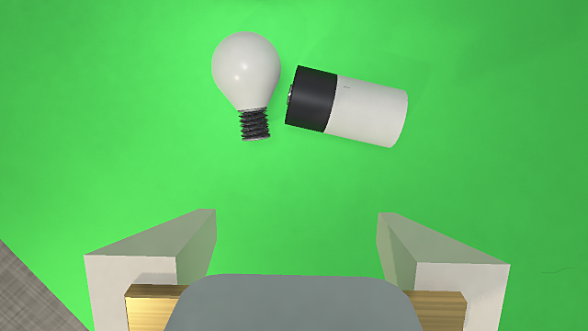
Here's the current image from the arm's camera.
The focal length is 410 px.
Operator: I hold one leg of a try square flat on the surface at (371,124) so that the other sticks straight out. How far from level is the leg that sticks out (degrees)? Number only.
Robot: 71
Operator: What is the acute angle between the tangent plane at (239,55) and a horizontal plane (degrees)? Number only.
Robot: 17
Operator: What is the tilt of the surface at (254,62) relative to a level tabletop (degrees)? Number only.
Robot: 19
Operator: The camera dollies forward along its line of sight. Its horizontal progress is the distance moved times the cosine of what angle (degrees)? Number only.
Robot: 79
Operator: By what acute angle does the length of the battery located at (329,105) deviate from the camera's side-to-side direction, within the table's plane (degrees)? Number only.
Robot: 13
